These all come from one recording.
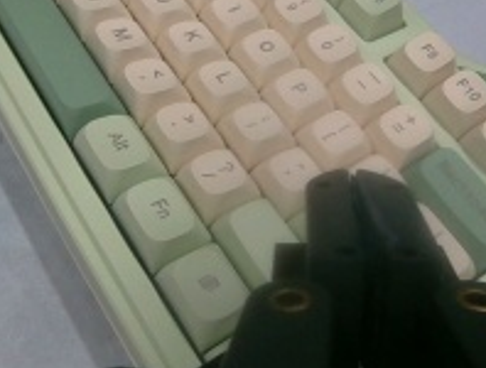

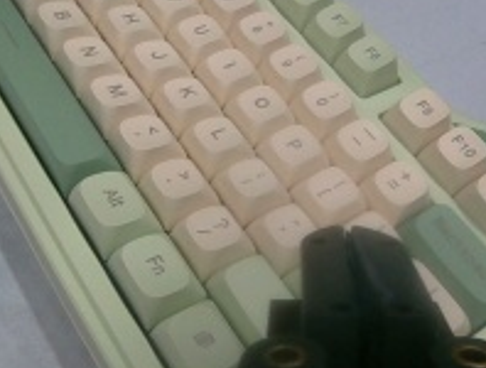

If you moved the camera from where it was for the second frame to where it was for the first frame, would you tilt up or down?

down

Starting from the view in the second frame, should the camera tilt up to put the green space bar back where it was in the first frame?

no

